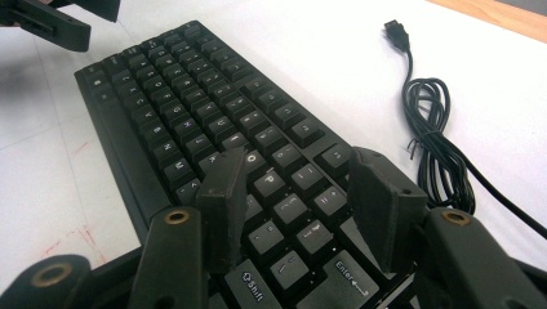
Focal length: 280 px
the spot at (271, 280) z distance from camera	12.7 centimeters
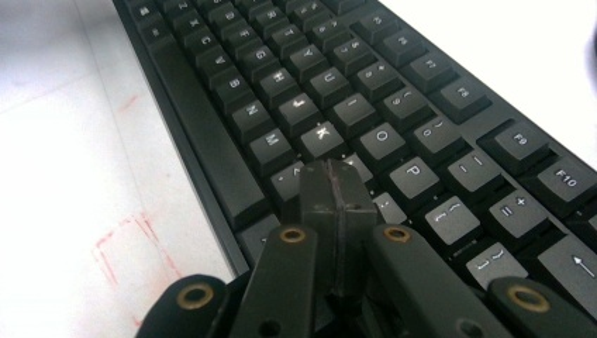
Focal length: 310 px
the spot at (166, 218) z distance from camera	13.7 centimeters
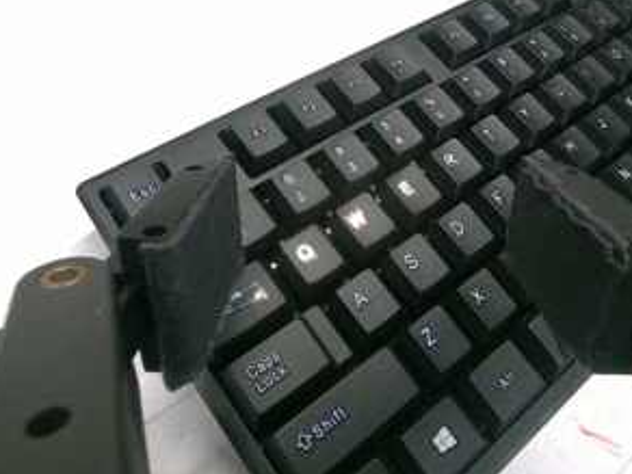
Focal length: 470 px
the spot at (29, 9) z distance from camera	18.0 centimeters
